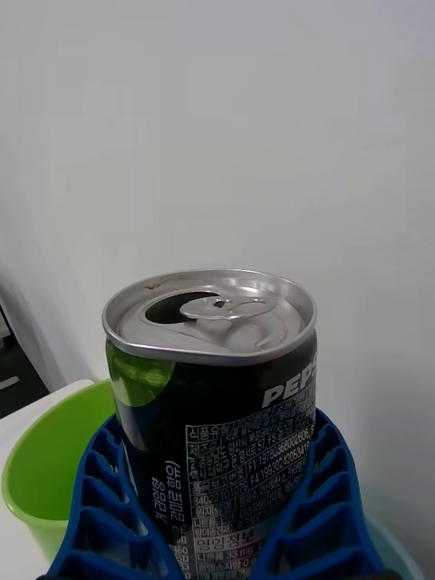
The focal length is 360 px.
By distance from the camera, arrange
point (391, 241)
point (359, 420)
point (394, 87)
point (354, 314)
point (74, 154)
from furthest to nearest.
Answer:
point (74, 154) > point (359, 420) > point (354, 314) > point (391, 241) > point (394, 87)

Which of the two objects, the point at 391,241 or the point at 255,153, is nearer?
the point at 391,241

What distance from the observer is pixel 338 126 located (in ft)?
0.490

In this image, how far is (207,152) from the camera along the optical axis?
0.719 feet

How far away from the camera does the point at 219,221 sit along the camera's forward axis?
23.5cm

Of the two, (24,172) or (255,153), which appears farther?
(24,172)

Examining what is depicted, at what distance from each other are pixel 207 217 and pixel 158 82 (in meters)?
0.092

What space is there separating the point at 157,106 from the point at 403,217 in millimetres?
178

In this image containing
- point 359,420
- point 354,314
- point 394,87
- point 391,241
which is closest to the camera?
point 394,87

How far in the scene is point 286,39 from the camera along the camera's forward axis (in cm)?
15.2

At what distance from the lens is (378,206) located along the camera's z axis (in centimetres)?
15.0

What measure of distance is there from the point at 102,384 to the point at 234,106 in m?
0.297

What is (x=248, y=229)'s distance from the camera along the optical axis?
216mm

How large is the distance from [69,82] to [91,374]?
64.4cm

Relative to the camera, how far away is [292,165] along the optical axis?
175 mm

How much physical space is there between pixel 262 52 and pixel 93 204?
11.19 inches

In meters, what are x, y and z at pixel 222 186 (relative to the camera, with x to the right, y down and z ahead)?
(0.005, -0.066, 0.219)

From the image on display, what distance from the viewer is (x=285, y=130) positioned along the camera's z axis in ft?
0.557

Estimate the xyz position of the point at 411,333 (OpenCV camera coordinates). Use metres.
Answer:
(0.091, 0.019, 0.163)

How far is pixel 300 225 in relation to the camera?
185mm

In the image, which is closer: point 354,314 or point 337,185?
point 337,185

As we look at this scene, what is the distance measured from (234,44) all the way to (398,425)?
21.5 centimetres

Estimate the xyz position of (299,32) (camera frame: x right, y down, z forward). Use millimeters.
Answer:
(36, -109, 147)
